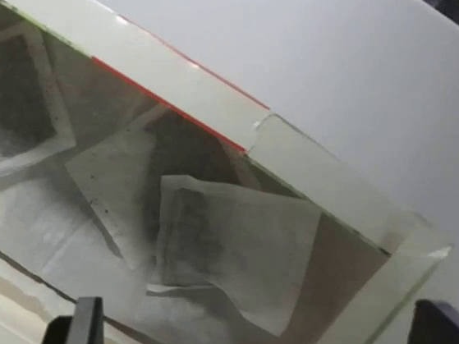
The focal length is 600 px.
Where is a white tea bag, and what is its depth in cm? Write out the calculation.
Pixel: (236, 231)
Endpoints: (158, 233), (305, 271)
Apparent span = sqrt((305 - 158)^2 + (271 - 233)^2) = 152 px
Physical span: about 7.7 cm
Distance from the camera = focal length * physical span / apparent span = 600 * 7.7 / 152 = 30.4 cm
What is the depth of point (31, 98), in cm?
28.2
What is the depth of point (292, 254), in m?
0.30
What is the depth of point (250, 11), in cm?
34.1
